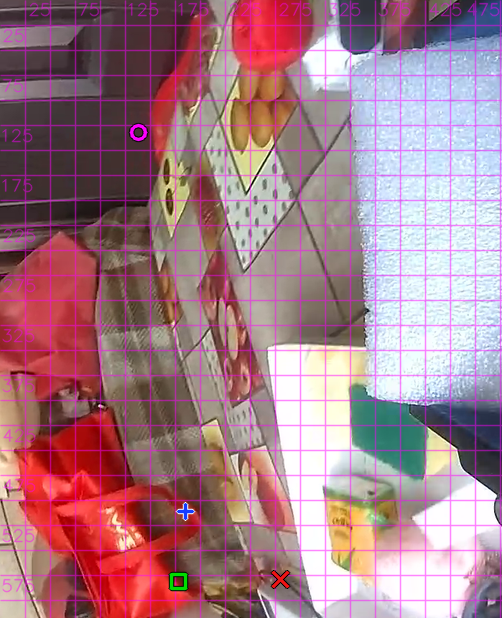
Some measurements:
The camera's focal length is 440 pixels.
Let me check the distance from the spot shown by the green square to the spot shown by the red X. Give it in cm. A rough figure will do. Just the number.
27
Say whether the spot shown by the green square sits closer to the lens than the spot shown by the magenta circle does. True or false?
true
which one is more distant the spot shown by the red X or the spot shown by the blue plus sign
spot shown by the blue plus sign
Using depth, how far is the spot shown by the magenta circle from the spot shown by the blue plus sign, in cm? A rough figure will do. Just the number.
79
